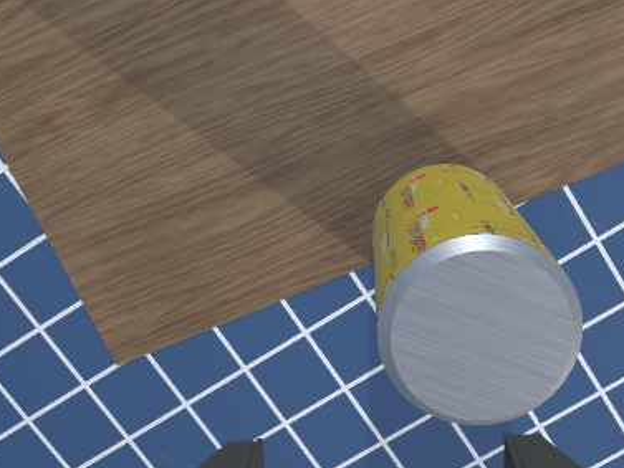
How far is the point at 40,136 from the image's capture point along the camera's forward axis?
0.359 m

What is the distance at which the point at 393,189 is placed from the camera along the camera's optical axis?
343mm

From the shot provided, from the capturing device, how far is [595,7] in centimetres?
32.7

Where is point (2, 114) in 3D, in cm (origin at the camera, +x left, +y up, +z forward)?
(13.7, 5.4, 35.7)

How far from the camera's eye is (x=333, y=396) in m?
0.387

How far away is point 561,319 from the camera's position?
0.239 meters

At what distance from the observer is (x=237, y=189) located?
0.360m

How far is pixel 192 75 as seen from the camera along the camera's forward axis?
0.346 meters

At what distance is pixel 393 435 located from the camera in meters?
0.391

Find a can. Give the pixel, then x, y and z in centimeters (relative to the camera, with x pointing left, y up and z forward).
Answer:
(469, 300), at (-4.9, -2.1, 23.9)
